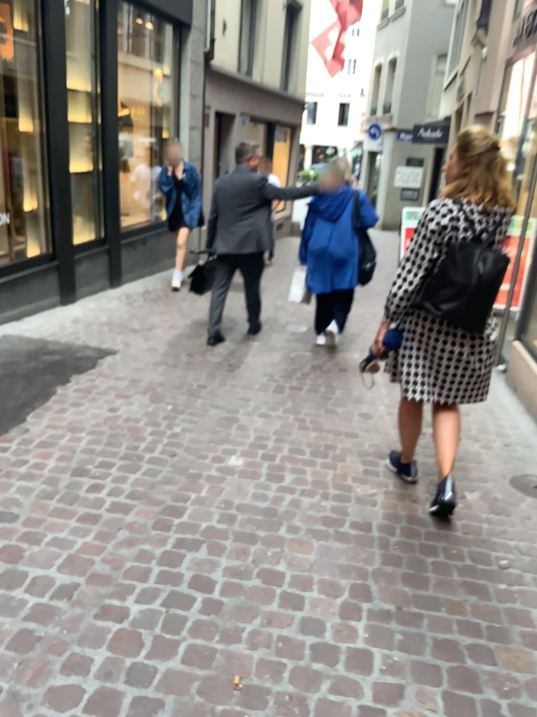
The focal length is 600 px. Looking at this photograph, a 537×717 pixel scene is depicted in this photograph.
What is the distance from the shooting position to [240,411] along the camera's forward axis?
12.3 feet

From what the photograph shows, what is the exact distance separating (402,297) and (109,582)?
5.14ft

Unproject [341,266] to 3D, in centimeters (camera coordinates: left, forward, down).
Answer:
(-60, 493, -69)

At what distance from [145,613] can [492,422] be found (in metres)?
2.76

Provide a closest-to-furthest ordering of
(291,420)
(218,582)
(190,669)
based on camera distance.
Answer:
(190,669)
(218,582)
(291,420)

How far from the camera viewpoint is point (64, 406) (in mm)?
3557

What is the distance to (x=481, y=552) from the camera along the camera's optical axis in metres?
2.48

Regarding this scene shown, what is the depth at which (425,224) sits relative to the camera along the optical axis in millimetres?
2406

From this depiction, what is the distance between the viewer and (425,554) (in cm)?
243

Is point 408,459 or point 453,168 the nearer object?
point 453,168

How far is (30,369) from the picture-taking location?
13.5ft

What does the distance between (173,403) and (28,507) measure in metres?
1.36

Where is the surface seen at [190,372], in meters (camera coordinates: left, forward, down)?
(0.57, 4.41, 0.16)

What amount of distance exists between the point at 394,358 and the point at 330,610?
1086 millimetres

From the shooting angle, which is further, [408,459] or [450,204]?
[408,459]

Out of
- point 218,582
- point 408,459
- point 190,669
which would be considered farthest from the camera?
point 408,459

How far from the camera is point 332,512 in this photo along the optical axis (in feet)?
8.77

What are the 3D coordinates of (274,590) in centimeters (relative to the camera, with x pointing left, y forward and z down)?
(-2, 212, 84)

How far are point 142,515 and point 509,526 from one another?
1.62 m

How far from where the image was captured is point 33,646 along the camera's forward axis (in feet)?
5.89

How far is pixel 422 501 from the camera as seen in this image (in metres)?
2.86

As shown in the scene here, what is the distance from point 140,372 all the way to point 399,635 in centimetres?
277
